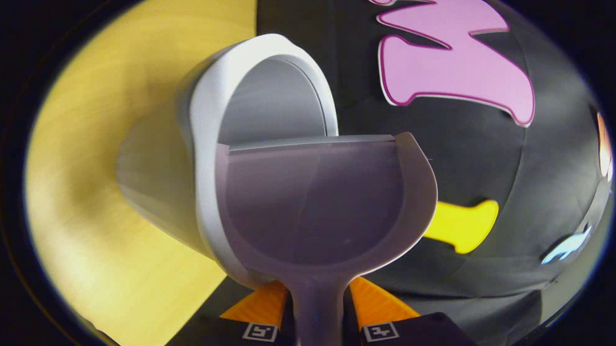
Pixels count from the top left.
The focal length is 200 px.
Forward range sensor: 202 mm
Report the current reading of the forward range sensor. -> The forward range sensor reads 202 mm.
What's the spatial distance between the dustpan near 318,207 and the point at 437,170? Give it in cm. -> 29.2cm
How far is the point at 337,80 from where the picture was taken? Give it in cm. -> 36.1cm
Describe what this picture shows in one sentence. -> A wide-angle view shows a gripper with orange fingers at a grey scoop tilted against a pale container, with a yellow surface on the left and a black surface bearing colourful shapes on the right.
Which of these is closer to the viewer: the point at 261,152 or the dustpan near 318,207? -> The dustpan near 318,207
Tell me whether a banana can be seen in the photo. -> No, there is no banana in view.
